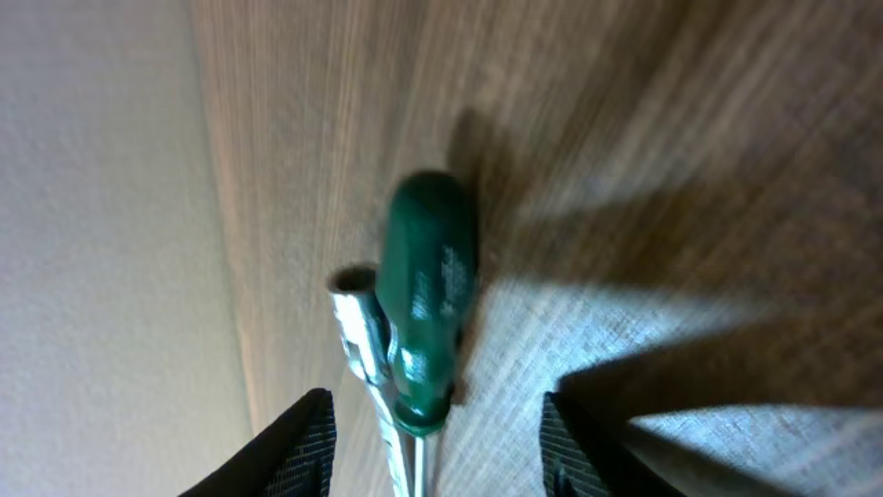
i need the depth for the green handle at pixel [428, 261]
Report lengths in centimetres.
Around 8.5 centimetres.
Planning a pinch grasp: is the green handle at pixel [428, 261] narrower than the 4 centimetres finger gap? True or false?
true
